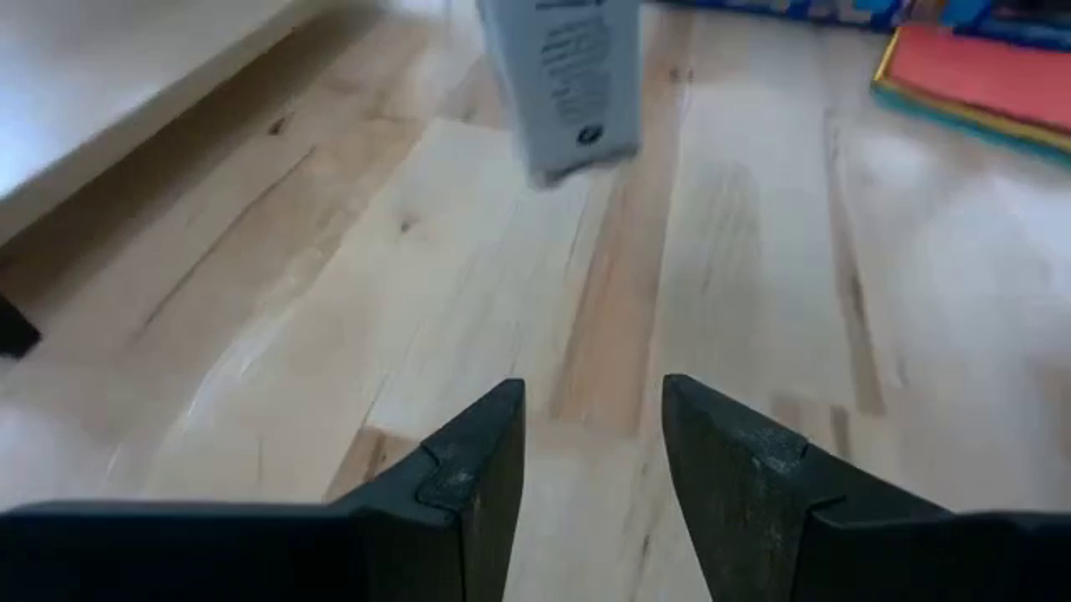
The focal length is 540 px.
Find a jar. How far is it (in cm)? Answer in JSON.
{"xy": [561, 76], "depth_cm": 15.9}
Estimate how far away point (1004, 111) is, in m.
0.33
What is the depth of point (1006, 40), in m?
0.42
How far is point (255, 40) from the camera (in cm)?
25.5
